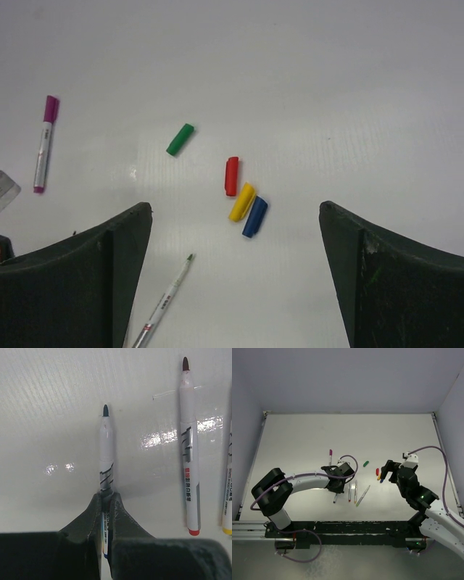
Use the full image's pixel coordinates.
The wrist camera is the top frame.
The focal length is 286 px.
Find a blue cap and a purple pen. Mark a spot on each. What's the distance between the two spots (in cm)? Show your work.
Blue cap: pixel (254, 217), depth ≈ 28.6 cm
Purple pen: pixel (43, 145), depth ≈ 38.2 cm
Difference across the image ≈ 29.2 cm
Depth difference = 38.2 − 28.6 = 9.6 cm
Distance = √(difference across the image² + depth difference²) = √(29.2² + 9.6²) = 30.7 cm
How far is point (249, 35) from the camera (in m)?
0.351
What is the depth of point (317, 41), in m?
0.326
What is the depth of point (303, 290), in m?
0.265
